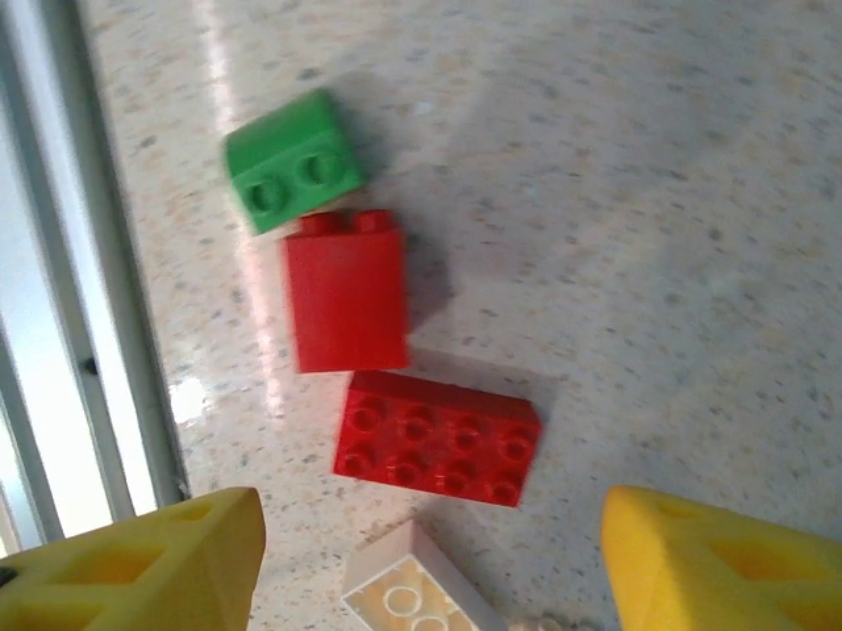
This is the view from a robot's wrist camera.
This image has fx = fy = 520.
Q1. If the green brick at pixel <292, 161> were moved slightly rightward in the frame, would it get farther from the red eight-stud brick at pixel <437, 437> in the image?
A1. no

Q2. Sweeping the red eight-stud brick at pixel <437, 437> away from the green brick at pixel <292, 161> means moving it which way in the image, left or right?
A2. right

